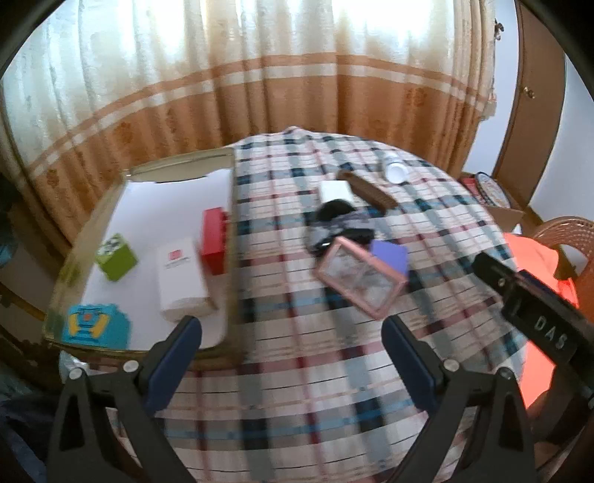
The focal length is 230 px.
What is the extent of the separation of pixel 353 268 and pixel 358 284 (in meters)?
0.013

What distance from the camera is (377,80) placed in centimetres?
50.4

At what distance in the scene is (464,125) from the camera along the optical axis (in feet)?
1.749

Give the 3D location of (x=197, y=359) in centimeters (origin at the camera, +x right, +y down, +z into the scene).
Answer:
(-5.9, 6.7, 12.5)

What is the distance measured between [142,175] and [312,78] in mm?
455

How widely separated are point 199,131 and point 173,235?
474 mm

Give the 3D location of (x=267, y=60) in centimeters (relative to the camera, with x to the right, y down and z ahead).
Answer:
(-5.5, -47.3, 40.2)

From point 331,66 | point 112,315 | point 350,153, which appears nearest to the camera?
point 112,315

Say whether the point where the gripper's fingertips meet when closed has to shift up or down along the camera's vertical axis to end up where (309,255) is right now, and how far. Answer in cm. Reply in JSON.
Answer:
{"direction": "up", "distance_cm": 3.3}

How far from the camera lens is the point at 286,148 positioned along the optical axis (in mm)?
376

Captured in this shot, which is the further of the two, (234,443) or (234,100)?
(234,100)

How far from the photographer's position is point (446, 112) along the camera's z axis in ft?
1.668

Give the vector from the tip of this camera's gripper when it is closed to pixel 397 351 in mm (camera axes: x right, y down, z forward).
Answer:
(49, 9, -43)

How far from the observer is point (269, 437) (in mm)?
117

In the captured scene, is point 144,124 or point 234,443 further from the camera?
point 144,124

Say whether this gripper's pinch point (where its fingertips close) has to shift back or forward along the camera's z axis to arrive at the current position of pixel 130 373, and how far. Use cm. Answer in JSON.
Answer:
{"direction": "back", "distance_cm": 7.3}

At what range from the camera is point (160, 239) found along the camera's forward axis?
0.236 m

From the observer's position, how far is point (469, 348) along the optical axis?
14.3 centimetres

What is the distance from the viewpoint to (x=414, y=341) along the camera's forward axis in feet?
0.263

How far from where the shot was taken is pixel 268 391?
145 millimetres

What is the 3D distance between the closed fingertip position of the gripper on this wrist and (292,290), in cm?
7.4

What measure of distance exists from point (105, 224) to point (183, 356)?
0.271 m

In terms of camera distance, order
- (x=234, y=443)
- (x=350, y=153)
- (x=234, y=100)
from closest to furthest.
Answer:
(x=234, y=443) < (x=350, y=153) < (x=234, y=100)

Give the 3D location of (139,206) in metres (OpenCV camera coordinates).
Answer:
(-0.220, -0.069, 0.272)

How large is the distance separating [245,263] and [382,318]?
0.141 m

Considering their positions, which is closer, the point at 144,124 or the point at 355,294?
the point at 355,294

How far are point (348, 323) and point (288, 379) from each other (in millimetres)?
67
